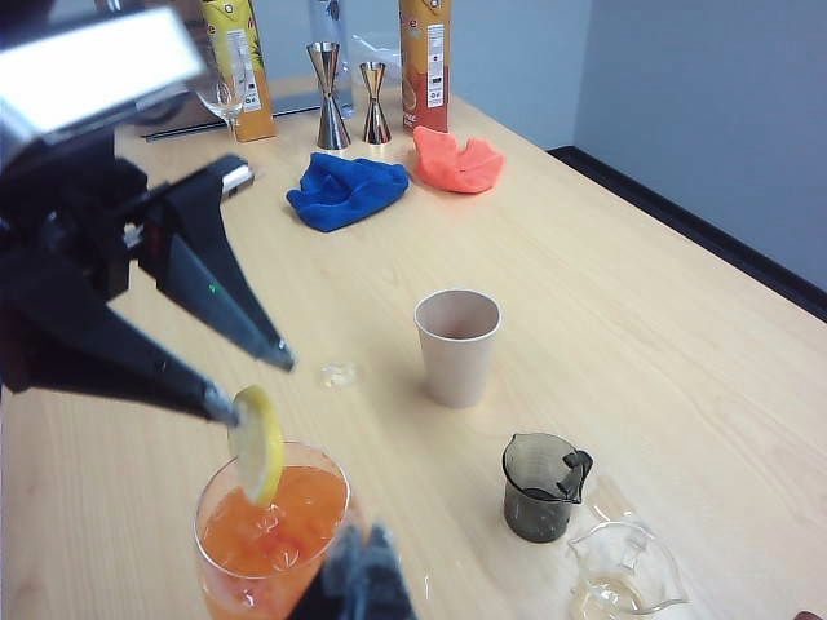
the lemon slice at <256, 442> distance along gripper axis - 12.1 cm
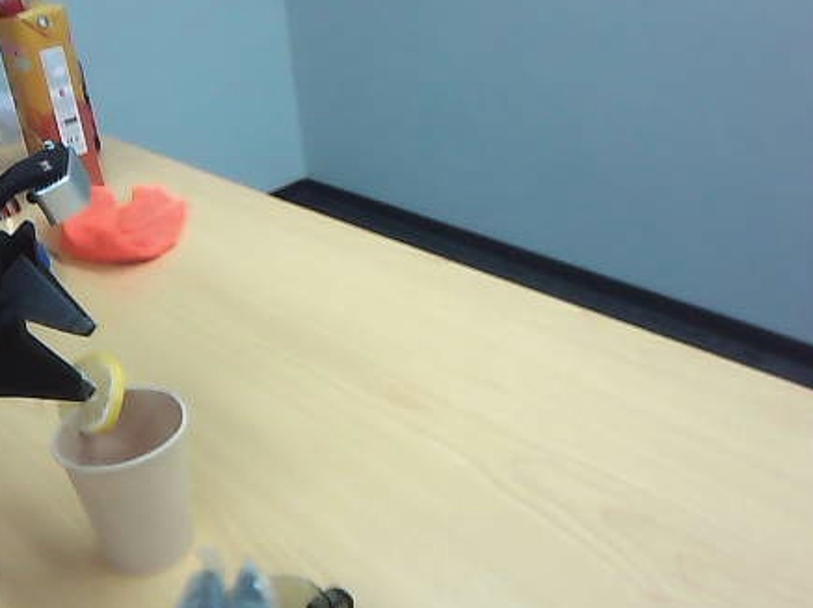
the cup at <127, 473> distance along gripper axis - 26.5 cm
